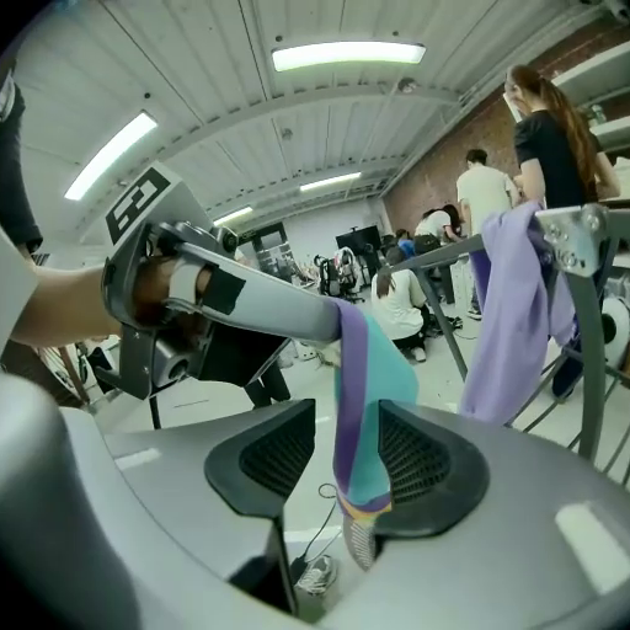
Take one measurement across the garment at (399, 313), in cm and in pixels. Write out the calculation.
True size ≈ 48.7 cm
Opposite edges: (392, 273), (404, 337)
Apparent size = sqrt((404 - 392)^2 + (337 - 273)^2) = 65 px
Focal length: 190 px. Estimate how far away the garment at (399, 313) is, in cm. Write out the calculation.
Distance from the camera = focal length * true size / apparent size = 190 * 48.7 / 65 = 142.4 cm
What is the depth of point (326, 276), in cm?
253.6
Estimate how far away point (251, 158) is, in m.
2.145
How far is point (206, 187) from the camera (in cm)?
232.3
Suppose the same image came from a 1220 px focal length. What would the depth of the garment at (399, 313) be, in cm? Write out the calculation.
Distance from the camera = focal length * true size / apparent size = 1220 * 48.7 / 65 = 914.1 cm
